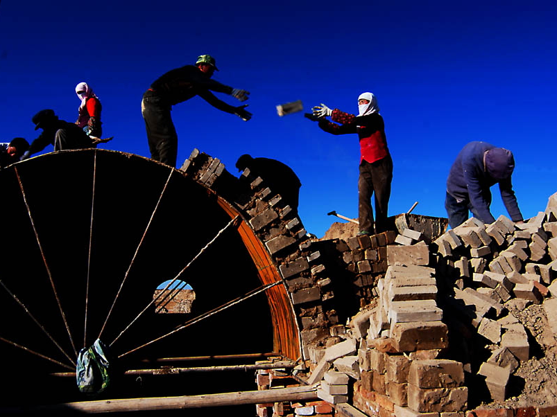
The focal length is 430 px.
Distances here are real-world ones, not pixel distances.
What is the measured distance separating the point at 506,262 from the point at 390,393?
3016 mm

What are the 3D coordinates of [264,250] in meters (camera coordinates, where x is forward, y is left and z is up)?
(6.02, 0.19, -0.59)

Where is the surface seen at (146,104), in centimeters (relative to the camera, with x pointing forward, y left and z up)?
(654, 200, 158)

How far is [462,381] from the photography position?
13.1ft

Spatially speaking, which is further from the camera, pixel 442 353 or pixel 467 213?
pixel 467 213

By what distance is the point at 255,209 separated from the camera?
6.14 metres

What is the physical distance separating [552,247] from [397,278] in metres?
2.97

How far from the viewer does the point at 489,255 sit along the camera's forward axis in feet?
20.7

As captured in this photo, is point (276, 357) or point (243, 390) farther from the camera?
point (243, 390)

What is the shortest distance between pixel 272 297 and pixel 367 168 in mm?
2589

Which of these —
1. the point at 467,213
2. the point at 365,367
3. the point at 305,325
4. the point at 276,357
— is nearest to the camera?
the point at 365,367

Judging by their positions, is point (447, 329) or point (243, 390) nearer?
point (447, 329)

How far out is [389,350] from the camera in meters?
4.41

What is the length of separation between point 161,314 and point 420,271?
7.59 metres

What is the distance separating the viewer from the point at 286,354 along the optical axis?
22.3 feet

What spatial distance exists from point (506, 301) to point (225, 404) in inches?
152

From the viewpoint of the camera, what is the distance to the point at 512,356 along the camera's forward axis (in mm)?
4647

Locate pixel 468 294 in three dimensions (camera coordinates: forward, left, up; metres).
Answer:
(5.54, -2.48, -1.12)

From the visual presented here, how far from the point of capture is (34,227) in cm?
531

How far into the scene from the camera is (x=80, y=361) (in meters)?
5.60

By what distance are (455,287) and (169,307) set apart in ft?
39.2

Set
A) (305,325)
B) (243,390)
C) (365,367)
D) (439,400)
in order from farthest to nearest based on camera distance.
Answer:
(243,390) → (305,325) → (365,367) → (439,400)

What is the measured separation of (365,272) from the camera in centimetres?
635
